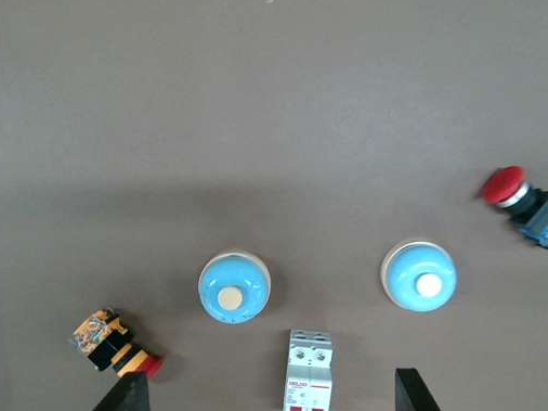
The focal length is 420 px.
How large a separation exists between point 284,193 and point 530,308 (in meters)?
0.253

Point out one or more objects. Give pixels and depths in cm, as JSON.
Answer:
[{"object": "breaker", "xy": [309, 395], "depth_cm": 32.6}]

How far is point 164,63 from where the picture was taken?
14.49 inches

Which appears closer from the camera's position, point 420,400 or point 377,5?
point 420,400

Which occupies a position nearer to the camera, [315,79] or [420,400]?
[420,400]

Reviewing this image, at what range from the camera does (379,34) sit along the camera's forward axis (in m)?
0.354

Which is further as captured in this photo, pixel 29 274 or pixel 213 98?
pixel 29 274

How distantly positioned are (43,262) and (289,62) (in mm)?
287

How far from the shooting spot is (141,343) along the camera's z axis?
39.8cm

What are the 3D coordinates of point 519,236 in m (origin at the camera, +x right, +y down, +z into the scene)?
(0.223, 0.028, 0.365)

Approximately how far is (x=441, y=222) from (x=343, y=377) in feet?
0.566

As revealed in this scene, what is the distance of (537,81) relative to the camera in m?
0.349

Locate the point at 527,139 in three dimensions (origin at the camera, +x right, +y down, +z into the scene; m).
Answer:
(0.223, -0.058, 0.355)

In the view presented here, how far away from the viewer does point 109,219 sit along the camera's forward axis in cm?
38.6

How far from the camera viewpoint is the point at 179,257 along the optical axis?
38.7 centimetres

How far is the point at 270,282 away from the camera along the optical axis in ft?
1.260

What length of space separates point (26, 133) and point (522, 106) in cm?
43.4

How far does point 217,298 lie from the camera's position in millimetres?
351
